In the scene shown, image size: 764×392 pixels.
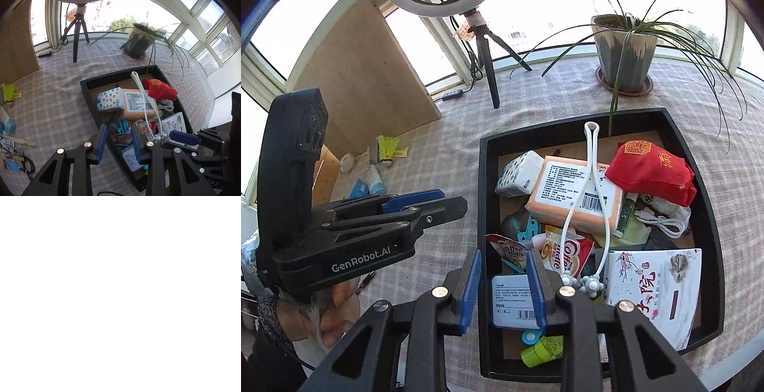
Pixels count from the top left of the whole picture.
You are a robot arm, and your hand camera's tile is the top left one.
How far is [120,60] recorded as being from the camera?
0.375m

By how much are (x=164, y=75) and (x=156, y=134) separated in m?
0.331

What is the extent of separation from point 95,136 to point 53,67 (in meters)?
0.328

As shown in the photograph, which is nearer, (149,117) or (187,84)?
(149,117)

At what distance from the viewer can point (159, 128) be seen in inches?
9.44

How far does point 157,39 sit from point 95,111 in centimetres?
76.4

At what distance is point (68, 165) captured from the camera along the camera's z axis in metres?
0.058

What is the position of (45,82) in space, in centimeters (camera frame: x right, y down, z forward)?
(-25.4, -7.0, 23.9)

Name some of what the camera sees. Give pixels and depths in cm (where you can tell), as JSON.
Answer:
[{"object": "star-print tissue pack", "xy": [111, 99], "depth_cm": 22.9}, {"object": "wooden stick", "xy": [19, 140]}, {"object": "yellow packet", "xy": [9, 90]}, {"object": "white painted box", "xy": [173, 123], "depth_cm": 24.4}, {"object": "black tray", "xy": [84, 84], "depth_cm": 23.1}, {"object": "orange pack", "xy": [138, 104], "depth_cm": 25.2}]

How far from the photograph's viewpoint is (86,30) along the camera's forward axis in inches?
11.04

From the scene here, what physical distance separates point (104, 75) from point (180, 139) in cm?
24.6

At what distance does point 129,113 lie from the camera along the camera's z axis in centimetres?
23.2

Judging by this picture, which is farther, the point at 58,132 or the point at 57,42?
the point at 57,42

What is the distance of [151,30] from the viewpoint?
0.318m

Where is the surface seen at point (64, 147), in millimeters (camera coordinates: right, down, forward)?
(-148, 121, 195)

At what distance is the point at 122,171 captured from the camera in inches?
8.43

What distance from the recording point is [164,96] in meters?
0.279

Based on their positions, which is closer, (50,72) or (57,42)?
(50,72)
